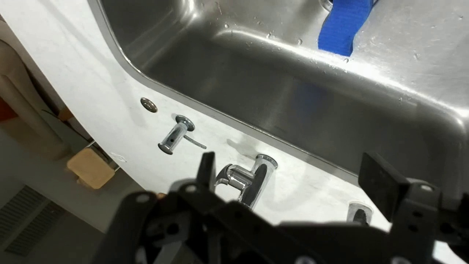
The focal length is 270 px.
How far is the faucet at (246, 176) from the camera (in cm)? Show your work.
Real size ≈ 8.7 cm
Edge pixels: (227, 165), (264, 187)
Apparent size = sqrt((264 - 227)^2 + (187 - 165)^2) = 43 px
Distance from the camera = focal length * real size / apparent size = 270 * 8.7 / 43 = 54.6 cm
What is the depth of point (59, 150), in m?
4.498
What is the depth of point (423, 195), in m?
0.110
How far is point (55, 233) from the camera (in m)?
6.708
